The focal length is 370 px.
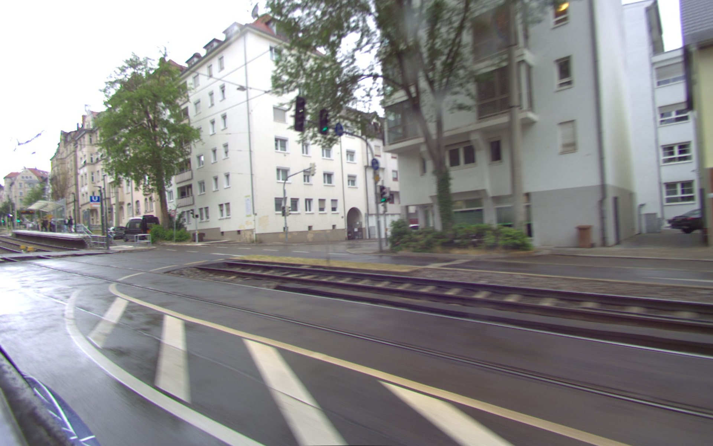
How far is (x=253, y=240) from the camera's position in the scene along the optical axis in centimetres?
3218

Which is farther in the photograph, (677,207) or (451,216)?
(677,207)

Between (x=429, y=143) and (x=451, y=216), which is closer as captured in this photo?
(x=451, y=216)

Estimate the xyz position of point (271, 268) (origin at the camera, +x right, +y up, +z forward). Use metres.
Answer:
(-2.72, -1.55, 12.65)

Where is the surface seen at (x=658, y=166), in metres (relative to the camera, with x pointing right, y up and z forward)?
(23.49, 4.10, 28.29)

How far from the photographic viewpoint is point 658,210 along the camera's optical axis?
92.5ft

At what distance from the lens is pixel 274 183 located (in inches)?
1316

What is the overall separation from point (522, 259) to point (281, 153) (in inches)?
1009

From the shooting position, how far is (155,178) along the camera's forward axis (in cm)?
3885

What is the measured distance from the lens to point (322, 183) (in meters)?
38.0

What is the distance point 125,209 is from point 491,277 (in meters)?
59.6

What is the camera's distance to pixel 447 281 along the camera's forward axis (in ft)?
28.4

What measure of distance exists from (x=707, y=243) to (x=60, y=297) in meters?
19.9

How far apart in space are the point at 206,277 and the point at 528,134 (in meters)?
14.9

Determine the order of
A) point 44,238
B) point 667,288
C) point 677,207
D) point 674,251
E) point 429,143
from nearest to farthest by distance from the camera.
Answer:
point 667,288, point 674,251, point 429,143, point 677,207, point 44,238

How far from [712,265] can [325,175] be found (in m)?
31.6

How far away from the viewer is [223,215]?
35899mm

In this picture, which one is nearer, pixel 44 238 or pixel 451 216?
pixel 451 216

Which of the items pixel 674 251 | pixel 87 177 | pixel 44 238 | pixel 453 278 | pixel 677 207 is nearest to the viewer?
pixel 453 278

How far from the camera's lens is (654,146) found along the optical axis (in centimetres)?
2827

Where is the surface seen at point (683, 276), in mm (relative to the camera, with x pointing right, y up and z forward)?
(7931, -1260, 8825)

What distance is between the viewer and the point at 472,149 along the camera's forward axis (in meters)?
22.2

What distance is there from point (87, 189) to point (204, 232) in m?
42.1
